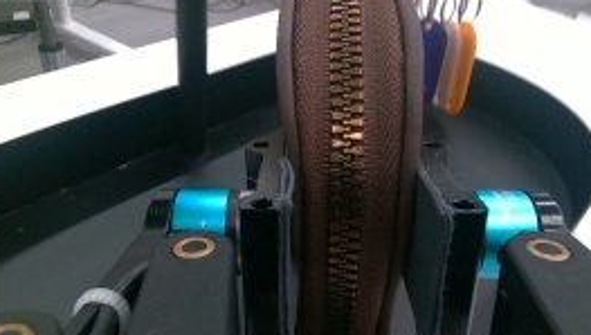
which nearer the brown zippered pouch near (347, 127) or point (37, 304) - the brown zippered pouch near (347, 127)
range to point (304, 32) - 8.5 centimeters
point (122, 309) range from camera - 6.8 centimeters
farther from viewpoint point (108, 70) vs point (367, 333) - point (108, 70)
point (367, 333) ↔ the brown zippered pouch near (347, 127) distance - 4.2 centimeters
